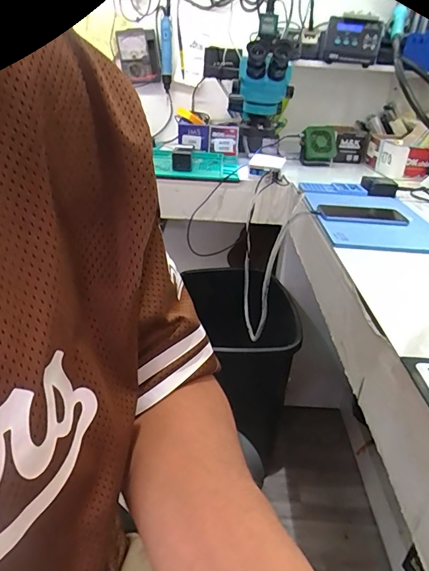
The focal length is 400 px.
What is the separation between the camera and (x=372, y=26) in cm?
83.2

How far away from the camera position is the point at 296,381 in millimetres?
1324

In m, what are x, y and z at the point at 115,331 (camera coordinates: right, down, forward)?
(-0.055, 0.026, 0.221)

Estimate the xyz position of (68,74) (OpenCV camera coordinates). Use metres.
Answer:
(-0.069, -0.100, 0.187)

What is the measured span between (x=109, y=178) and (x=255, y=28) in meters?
1.03

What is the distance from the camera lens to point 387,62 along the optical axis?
0.84 metres

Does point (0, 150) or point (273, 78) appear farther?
point (273, 78)

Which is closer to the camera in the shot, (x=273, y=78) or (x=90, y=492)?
(x=90, y=492)

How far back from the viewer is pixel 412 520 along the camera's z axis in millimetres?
361

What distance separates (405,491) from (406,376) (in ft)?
0.35

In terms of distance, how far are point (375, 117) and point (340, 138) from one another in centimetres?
10.2

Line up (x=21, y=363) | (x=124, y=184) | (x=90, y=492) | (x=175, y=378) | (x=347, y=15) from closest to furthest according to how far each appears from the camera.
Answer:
(x=21, y=363), (x=124, y=184), (x=90, y=492), (x=175, y=378), (x=347, y=15)

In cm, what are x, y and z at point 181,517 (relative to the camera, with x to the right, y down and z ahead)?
(-1.7, 11.6, 19.8)

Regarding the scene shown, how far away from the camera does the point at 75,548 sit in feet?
0.70

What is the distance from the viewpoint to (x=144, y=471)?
244 millimetres

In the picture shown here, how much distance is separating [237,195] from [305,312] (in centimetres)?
42.5

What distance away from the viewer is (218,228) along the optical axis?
1.54 metres

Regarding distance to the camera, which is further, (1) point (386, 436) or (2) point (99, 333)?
(1) point (386, 436)

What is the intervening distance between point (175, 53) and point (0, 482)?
3.870 ft

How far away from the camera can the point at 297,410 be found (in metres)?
1.41

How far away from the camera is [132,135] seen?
199 mm

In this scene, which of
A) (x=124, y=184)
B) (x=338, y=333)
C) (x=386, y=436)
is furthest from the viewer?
(x=338, y=333)

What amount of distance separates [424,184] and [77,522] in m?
1.01
